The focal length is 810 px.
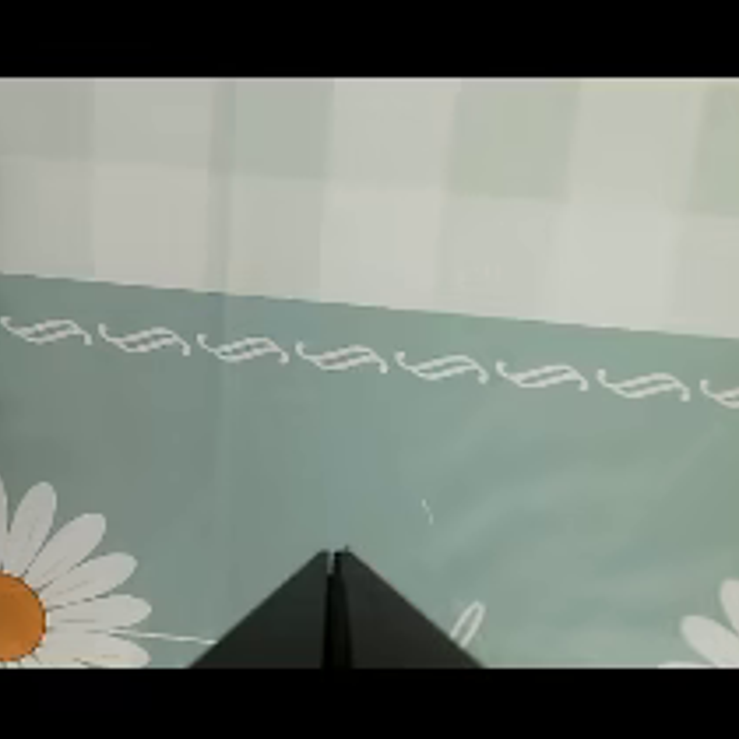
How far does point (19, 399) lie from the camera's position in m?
0.297

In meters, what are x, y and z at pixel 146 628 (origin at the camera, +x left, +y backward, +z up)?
(0.089, -0.312, -0.103)

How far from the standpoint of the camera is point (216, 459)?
30.1 cm

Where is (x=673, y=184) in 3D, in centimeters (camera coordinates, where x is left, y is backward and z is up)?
(-10.2, -28.3, 6.2)

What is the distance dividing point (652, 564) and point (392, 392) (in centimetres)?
11.9

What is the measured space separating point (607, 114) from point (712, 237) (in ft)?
0.183

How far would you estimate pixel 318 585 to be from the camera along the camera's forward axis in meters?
0.167

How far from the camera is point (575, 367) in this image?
11.59 inches

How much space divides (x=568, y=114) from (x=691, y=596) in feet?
0.599

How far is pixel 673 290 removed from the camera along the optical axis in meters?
0.290

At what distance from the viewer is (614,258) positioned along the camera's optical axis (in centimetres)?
28.8

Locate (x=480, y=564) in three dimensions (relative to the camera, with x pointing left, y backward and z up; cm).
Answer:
(-4.2, -30.8, -7.5)

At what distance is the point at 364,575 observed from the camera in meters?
0.174

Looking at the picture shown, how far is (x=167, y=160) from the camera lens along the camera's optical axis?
0.926 ft

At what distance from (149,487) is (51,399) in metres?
0.049

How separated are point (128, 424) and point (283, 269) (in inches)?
3.26

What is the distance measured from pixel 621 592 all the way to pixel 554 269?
0.414 feet

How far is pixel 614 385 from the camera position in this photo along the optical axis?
29.6cm
